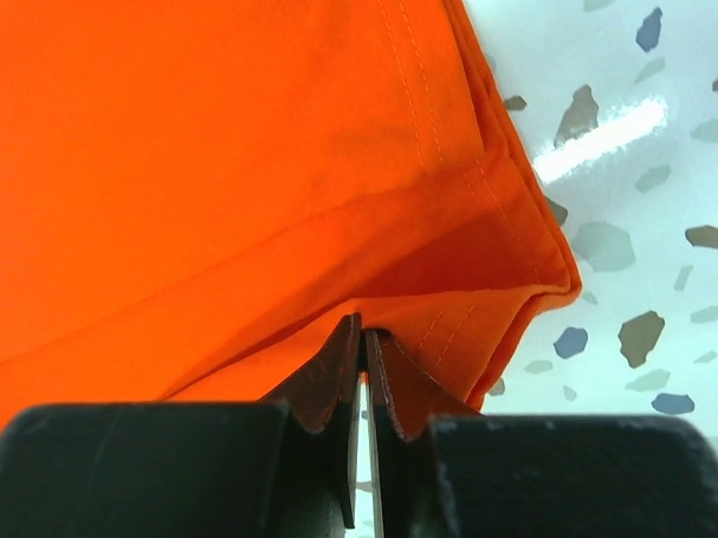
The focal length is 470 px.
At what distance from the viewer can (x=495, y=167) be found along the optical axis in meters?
0.162

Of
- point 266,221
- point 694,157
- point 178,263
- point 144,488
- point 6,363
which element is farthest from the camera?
point 6,363

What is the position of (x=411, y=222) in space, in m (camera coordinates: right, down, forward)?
(0.020, -0.018, 0.178)

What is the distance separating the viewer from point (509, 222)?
16.9 centimetres

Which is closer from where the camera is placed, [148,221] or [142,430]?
[142,430]

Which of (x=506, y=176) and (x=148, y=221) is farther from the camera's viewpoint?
(x=148, y=221)

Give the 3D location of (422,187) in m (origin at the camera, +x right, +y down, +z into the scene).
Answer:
(0.024, -0.030, 0.171)

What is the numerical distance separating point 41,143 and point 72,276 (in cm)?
6.5

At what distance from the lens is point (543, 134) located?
15.6 cm

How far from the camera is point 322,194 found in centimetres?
18.0

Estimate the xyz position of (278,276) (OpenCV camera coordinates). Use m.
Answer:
(-0.035, 0.003, 0.202)

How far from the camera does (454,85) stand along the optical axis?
0.496 ft

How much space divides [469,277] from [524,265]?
2.1 centimetres

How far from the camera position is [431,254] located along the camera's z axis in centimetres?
18.1

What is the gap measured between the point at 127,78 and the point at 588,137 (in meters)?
0.171

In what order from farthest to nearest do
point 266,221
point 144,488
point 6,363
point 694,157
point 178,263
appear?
1. point 6,363
2. point 178,263
3. point 266,221
4. point 694,157
5. point 144,488

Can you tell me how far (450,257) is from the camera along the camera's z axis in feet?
0.587

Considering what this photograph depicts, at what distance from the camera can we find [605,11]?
13.7 cm

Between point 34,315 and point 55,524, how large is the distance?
0.271 meters

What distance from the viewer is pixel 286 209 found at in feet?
0.613

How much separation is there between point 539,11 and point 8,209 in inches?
9.59

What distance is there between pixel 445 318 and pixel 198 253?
0.388ft

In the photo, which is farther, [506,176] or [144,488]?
[506,176]
